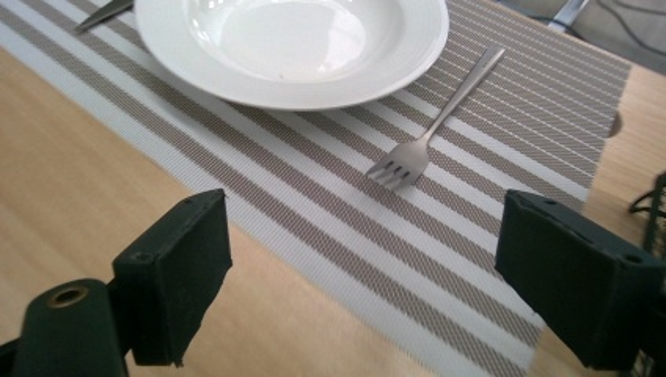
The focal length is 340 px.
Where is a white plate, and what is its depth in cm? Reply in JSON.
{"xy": [275, 54], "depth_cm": 24.6}
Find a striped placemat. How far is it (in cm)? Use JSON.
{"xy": [395, 250], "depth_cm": 18.6}
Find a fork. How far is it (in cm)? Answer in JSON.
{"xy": [402, 164], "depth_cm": 20.7}
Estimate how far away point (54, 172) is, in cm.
19.4
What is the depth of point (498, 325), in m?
0.170
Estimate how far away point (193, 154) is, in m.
0.207
